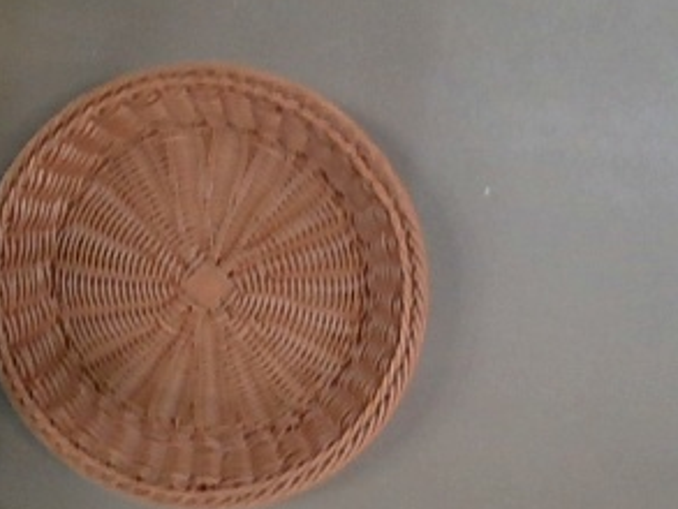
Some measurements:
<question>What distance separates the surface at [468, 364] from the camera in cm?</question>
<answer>Depth: 63.6 centimeters.</answer>
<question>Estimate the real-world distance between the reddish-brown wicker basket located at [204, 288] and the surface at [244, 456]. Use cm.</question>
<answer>Best guess: 11.9 centimeters.</answer>
